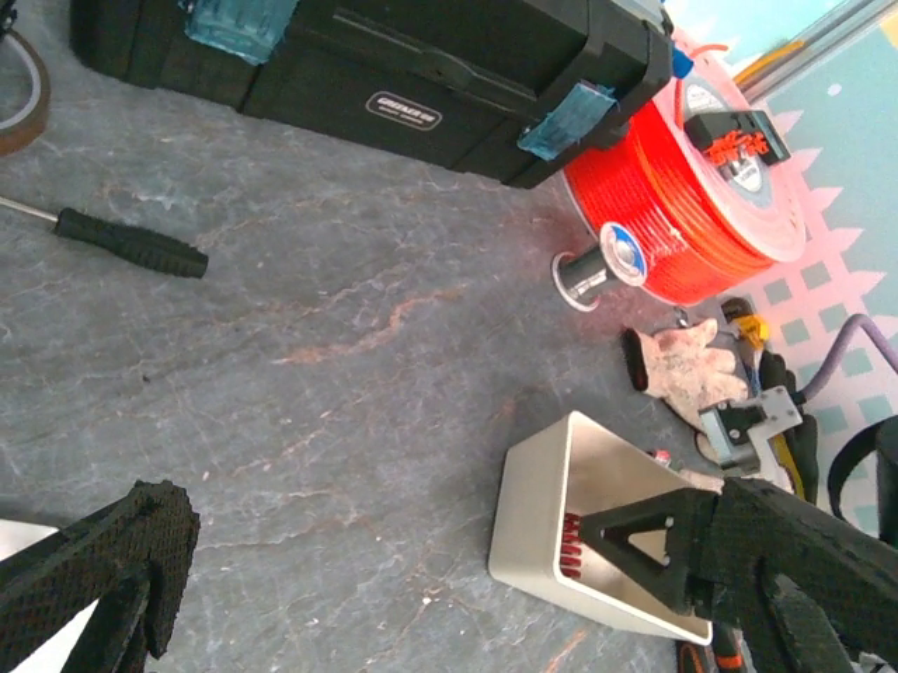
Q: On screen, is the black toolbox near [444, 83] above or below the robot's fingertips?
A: above
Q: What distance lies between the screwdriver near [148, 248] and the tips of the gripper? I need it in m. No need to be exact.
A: 0.28 meters
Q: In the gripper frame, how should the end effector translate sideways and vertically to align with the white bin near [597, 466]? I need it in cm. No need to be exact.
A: 10 centimeters right, then 19 centimeters down
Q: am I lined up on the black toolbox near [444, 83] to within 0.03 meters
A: no
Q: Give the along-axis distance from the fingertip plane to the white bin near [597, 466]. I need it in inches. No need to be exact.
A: 10 inches
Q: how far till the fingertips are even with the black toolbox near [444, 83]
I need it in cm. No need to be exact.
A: 34 centimeters
